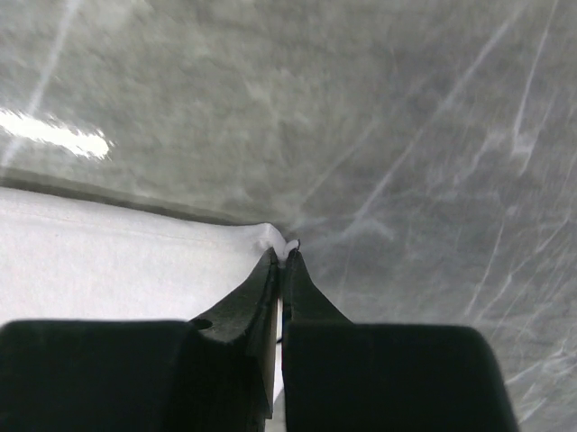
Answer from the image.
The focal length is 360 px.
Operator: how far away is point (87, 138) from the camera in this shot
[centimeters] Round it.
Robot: approximately 12 cm
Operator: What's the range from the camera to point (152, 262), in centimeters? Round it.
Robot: approximately 14 cm
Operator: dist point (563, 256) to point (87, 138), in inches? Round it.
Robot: approximately 9 in
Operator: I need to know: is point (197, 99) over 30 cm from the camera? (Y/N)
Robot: N
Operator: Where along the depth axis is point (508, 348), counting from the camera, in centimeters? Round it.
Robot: approximately 21 cm
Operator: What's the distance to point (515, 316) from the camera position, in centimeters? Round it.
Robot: approximately 19 cm
